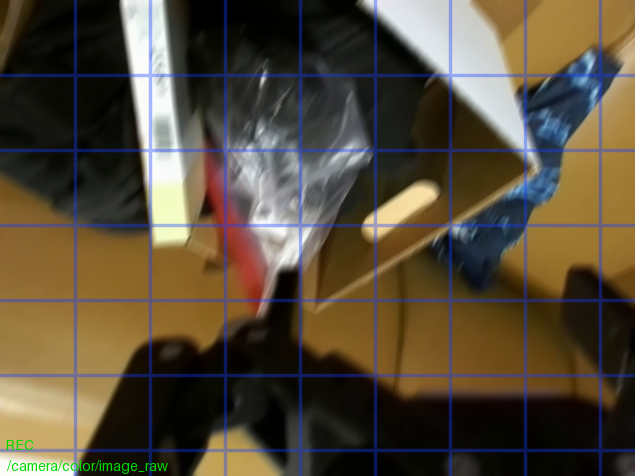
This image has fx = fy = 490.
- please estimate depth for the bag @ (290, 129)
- approx. 40.8 centimetres
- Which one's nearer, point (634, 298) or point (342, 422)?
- point (342, 422)
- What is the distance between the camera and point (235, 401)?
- approx. 11.6 centimetres
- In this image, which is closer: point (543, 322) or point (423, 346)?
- point (423, 346)
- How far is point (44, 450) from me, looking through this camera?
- approx. 50.9 centimetres
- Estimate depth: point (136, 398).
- approx. 9.4 centimetres
